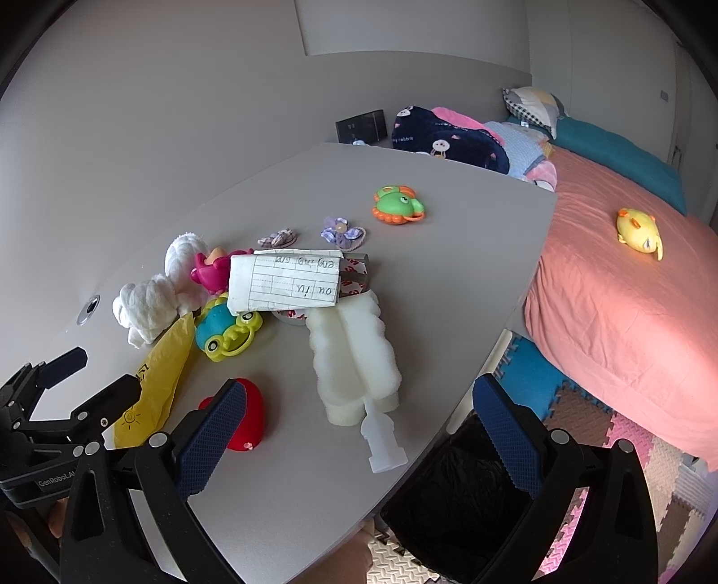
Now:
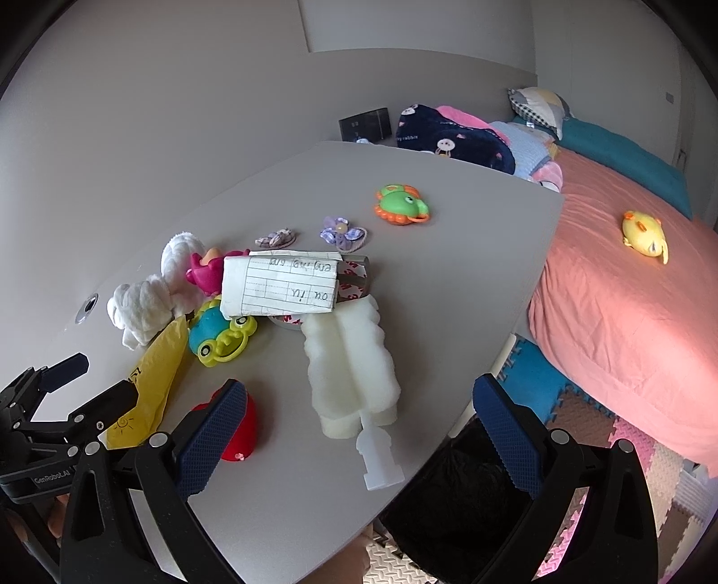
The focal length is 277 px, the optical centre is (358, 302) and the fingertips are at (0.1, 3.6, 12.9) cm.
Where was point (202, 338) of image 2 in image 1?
[209, 334]
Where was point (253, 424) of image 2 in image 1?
[260, 415]
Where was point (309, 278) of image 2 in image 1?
[314, 274]
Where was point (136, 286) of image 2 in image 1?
[142, 285]
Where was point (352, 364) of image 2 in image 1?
[355, 354]
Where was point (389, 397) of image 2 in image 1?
[391, 384]
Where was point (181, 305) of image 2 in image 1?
[186, 303]
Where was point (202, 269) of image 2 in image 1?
[207, 268]
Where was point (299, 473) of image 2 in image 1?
[305, 461]
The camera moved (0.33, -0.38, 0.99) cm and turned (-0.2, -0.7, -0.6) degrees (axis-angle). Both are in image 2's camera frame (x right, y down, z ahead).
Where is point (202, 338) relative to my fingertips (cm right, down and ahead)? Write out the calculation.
Match in image 1: (209, 334)
Lens distortion: too large to triangulate
Estimated depth ≈ 17.0 cm
Right of the camera ≈ -11.0 cm
Down from the camera ≈ 2.5 cm
Offset = (right, down, depth) − fingertips = (-11.0, 2.5, 17.0) − (0.1, 3.6, 12.9) = (-11.1, -1.1, 4.1) cm
Between the fingers? no
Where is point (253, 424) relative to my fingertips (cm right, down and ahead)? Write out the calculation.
Match in image 1: (260, 415)
Lens distortion: too large to triangulate
Estimated depth ≈ 13.8 cm
Right of the camera ≈ -6.0 cm
Down from the camera ≈ 6.9 cm
Offset = (right, down, depth) − fingertips = (-6.0, 6.9, 13.8) − (0.1, 3.6, 12.9) = (-6.1, 3.3, 0.9) cm
Between the fingers? no
